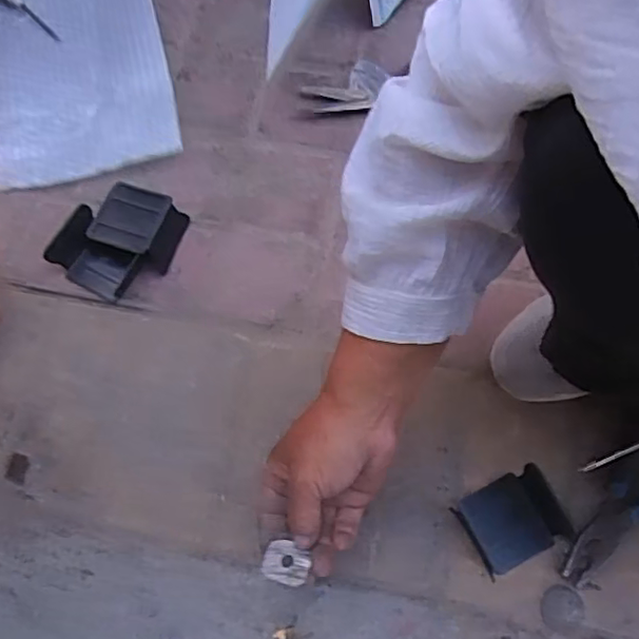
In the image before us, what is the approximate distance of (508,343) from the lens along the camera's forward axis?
551mm

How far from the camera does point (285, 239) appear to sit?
2.081ft

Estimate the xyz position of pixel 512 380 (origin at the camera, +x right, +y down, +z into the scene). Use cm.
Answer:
(17.4, 5.5, 55.3)

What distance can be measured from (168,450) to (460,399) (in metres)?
0.271

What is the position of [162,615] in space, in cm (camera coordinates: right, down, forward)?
(-13.0, 24.6, 50.7)

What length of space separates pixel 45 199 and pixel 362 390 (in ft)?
1.456

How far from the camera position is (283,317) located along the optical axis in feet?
1.993

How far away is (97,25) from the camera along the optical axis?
0.724m

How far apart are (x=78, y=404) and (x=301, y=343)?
0.702 feet

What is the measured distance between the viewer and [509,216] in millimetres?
336

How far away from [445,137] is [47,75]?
0.566 meters

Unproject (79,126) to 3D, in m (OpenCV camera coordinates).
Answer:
(-0.254, -0.203, 0.693)

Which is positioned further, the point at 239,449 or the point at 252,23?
the point at 252,23

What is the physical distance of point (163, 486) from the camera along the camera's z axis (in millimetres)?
552

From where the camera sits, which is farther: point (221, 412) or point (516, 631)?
point (221, 412)

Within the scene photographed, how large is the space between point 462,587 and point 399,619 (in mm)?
60

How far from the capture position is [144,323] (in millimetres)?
609

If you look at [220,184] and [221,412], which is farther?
[220,184]

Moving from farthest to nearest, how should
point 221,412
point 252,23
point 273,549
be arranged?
1. point 252,23
2. point 221,412
3. point 273,549

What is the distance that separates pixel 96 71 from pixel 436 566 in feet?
2.025

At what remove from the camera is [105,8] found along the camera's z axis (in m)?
0.730

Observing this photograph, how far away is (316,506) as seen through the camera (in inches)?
16.72

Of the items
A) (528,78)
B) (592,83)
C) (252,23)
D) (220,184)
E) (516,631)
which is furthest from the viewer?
(252,23)
